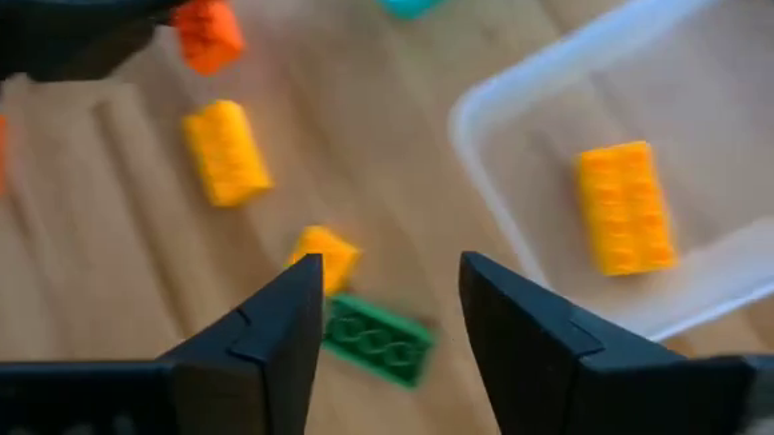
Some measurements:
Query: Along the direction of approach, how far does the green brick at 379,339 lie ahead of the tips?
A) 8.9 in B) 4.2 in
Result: B)
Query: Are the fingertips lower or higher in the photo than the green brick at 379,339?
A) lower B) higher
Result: B)
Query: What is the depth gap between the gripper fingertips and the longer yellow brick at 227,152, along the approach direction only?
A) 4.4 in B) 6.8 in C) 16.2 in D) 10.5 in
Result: B)
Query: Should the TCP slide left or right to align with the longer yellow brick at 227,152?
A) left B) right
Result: A)
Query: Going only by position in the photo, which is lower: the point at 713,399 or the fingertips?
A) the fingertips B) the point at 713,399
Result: B)
